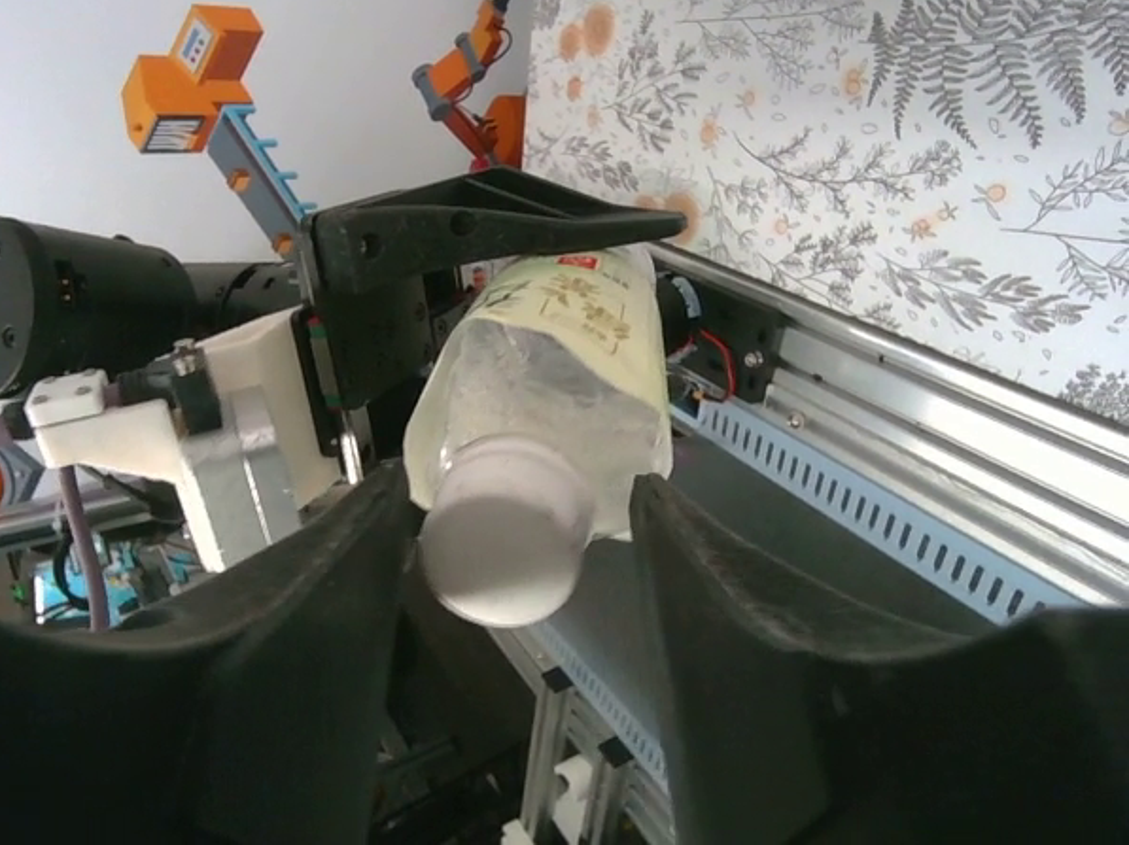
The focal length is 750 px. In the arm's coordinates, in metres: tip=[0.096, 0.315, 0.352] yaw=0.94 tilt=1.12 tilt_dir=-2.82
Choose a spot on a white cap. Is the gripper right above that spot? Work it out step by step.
White cap: at (505, 537)
Where the gripper would land: (620, 458)
Error right in the image ≈ 0.016 m (measured parallel to the ground, though from here the point appears left of the landing spot)
Error up in the image ≈ 0.000 m
Image right, in the arm's axes = (cos(yaw), sin(yaw)) = (cos(0.94), sin(0.94)) = (0.590, 0.808)
Image up, in the arm's axes = (-sin(yaw), cos(yaw)) = (-0.808, 0.590)
Move = error right * image right + error up * image up = 0.016 * (0.590, 0.808) + 0.000 * (-0.808, 0.590) = (0.009, 0.013) m
Goal = tip + move = (0.096, 0.315) + (0.009, 0.013) = (0.105, 0.328) m
Length of the move = sqrt(0.009^2 + 0.013^2) = 0.016 m
Lined up (within 0.02 m)? 0.016 < 0.02, so yes
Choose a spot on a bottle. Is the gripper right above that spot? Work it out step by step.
Bottle: at (538, 420)
Where the gripper would land: (620, 458)
Error right in the image ≈ -0.011 m
Error up in the image ≈ 0.008 m
Image right, in the arm's axes = (cos(yaw), sin(yaw)) = (cos(0.94), sin(0.94)) = (0.590, 0.808)
Image up, in the arm's axes = (-sin(yaw), cos(yaw)) = (-0.808, 0.590)
Move = error right * image right + error up * image up = -0.011 * (0.590, 0.808) + 0.008 * (-0.808, 0.590) = (-0.013, -0.004) m
Goal = tip + move = (0.096, 0.315) + (-0.013, -0.004) = (0.083, 0.311) m
Length of the move = sqrt((-0.013)^2 + (-0.004)^2) = 0.014 m
Lined up (within 0.02 m)? 0.014 < 0.02, so yes
